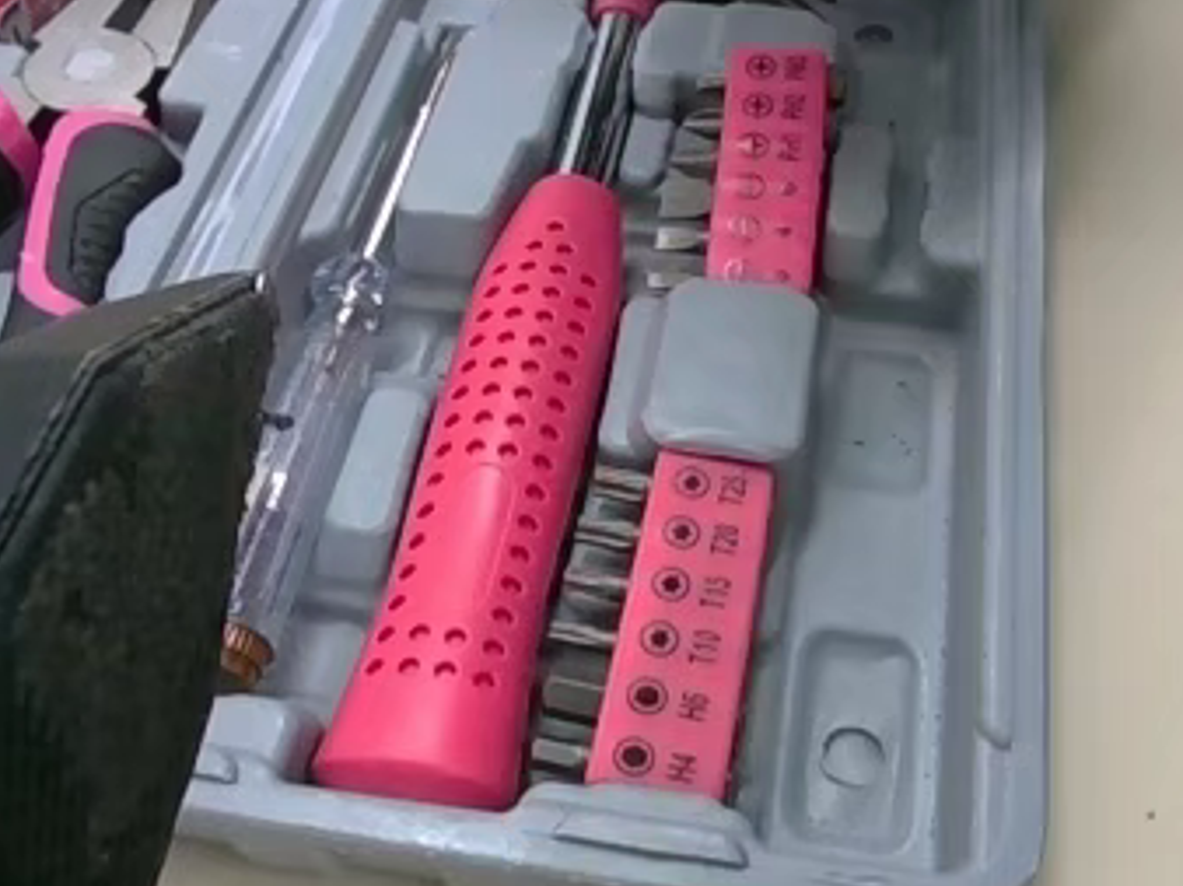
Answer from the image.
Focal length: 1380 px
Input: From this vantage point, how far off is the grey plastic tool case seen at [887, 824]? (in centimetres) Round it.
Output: About 16 centimetres from the camera.
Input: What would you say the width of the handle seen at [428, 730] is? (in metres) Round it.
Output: Maybe 0.02 metres.
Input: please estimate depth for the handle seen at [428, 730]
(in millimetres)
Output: The handle seen at [428, 730] sits about 150 millimetres away.
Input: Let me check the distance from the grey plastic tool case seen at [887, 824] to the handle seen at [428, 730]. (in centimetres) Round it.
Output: They're about 5 centimetres apart.
